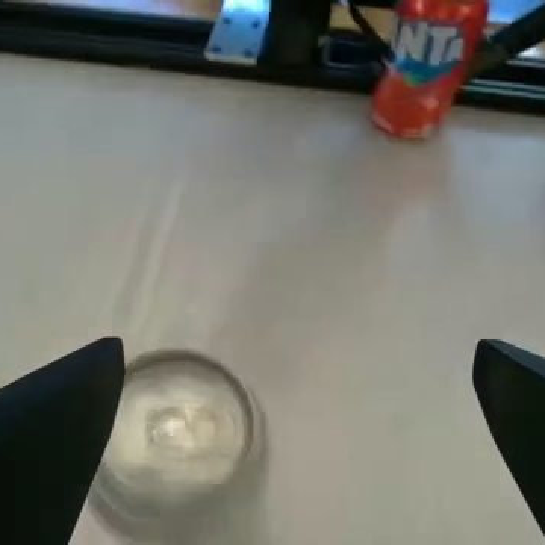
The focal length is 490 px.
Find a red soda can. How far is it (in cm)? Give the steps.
Position in the image: (439, 24)
Endpoints: (391, 56), (464, 74)
Span in pixels = √((464 - 391)² + (74 - 56)²) = 75 px
Physical span ≈ 5.8 cm
Distance from the camera = focal length × physical span / span in pixels = 490 × 5.8 / 75 = 37.9 cm
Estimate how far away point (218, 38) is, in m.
0.487
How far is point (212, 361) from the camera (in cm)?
30.5
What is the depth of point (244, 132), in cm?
43.4
